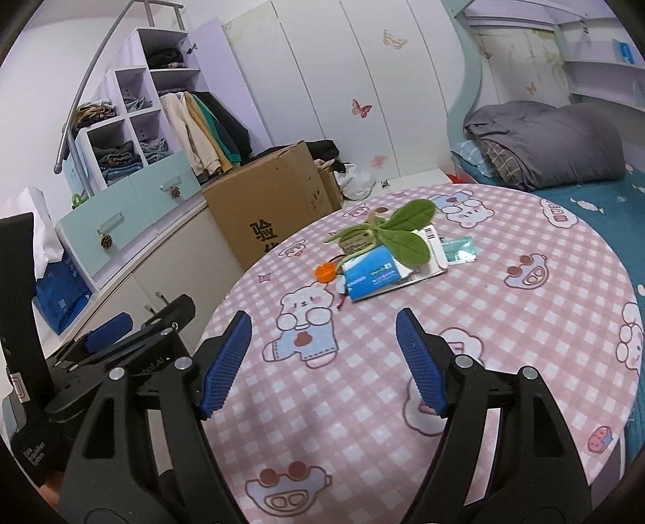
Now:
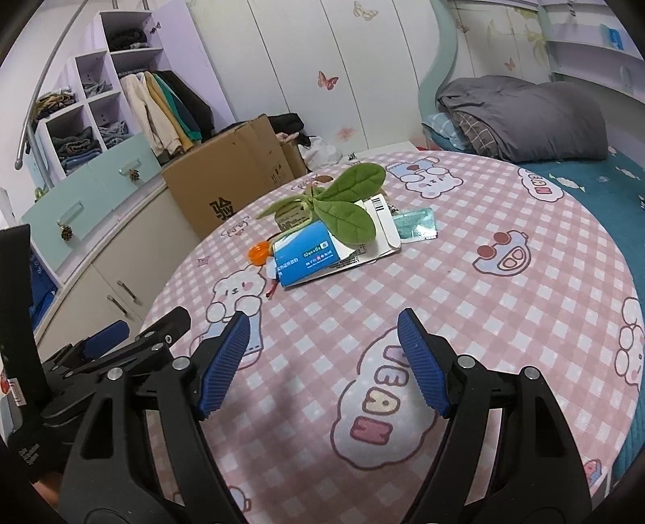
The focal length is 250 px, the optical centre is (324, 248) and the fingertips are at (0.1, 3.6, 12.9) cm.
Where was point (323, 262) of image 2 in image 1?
[387, 280]
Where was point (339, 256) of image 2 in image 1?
[401, 275]
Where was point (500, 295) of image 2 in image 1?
[524, 303]
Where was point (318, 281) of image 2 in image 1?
[381, 296]
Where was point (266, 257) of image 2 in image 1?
[335, 275]
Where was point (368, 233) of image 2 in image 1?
[424, 256]
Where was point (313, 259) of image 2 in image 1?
[379, 277]
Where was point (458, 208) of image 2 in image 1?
[491, 236]
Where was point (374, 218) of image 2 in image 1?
[428, 245]
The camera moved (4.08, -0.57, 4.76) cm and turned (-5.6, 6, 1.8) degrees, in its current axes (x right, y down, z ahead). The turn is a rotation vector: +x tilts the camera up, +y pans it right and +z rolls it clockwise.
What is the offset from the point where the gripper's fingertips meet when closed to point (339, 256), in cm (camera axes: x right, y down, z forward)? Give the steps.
Match in image 1: (401, 275)
Lens distortion: too large to triangulate
Depth ≈ 21.1 cm
Right of the camera = (x - centre x) × depth / focal length = (339 - 324) × 21.1 / 250 = 1.3 cm
Down from the camera = (y - centre y) × depth / focal length = (256 - 248) × 21.1 / 250 = 0.7 cm
From the fingertips = (right, down, depth) - fingertips = (1.3, 0.7, 21.1) - (0.1, 3.6, 12.9) = (1.2, -2.9, 8.2) cm
Would closing now pinch that exact spot? no
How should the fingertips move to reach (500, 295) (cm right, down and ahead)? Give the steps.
Match in image 1: (524, 303)
Lens distortion: too large to triangulate
Depth ≈ 14.3 cm
Right of the camera ≈ 12.5 cm
Down from the camera ≈ 3.4 cm
From the fingertips = (right, down, depth) - fingertips = (12.5, 3.4, 14.3) - (0.1, 3.6, 12.9) = (12.4, -0.2, 1.4) cm
Would closing now pinch that exact spot? no
